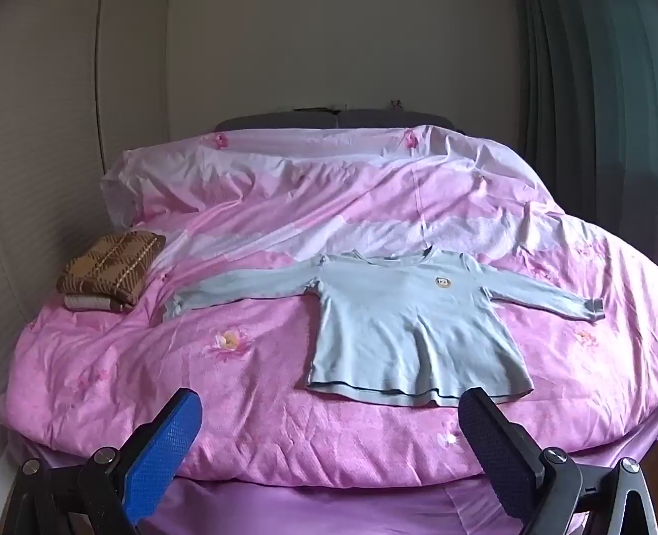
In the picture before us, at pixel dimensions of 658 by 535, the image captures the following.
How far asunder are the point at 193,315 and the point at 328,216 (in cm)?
41.0

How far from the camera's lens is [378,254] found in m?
0.671

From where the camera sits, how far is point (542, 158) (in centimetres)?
181.1

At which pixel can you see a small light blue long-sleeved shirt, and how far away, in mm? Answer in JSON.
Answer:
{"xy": [408, 333], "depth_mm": 439}

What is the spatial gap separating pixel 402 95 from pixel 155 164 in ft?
6.628

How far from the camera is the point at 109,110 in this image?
4.452 feet

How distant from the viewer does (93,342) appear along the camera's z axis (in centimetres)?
44.2

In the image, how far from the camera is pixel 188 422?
0.092 metres

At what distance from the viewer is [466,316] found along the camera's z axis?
47.2 cm

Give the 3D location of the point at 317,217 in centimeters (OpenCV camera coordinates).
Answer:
(-2.9, -12.3, 75.5)

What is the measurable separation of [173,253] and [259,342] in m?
0.400

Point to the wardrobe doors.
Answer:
[31, 161]

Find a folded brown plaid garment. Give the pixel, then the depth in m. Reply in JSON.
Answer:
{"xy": [109, 270], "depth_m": 0.524}

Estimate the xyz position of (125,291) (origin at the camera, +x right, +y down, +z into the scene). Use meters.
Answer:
(-0.398, 0.036, 0.511)

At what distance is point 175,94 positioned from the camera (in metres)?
2.065

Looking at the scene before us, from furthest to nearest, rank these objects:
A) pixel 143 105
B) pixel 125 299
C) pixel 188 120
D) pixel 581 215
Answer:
pixel 188 120 → pixel 143 105 → pixel 581 215 → pixel 125 299

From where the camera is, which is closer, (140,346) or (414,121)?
(140,346)

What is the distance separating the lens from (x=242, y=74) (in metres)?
2.056

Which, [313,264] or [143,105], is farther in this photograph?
[143,105]

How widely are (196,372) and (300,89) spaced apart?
2.342 metres
